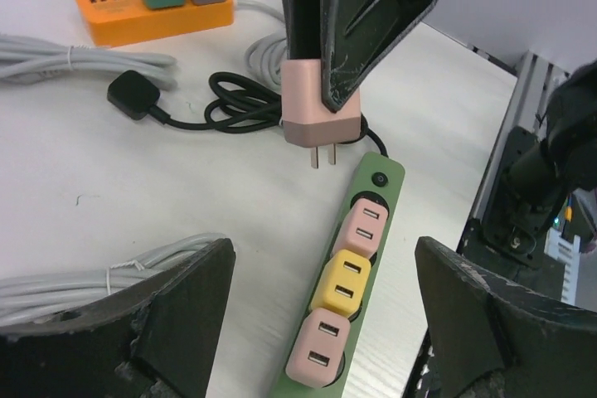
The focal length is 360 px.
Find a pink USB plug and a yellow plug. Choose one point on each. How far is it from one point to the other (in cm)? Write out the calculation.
Pink USB plug: at (358, 240), depth ≈ 25.1 cm
Yellow plug: at (339, 292), depth ≈ 23.2 cm
Difference across the image ≈ 3.4 cm
Depth difference = 25.1 - 23.2 = 1.9 cm
Distance = √(difference across the image² + depth difference²) = √(3.4² + 1.9²) = 3.9 cm
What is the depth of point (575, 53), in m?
0.57
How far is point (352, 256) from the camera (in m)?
0.24
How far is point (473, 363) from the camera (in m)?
0.09
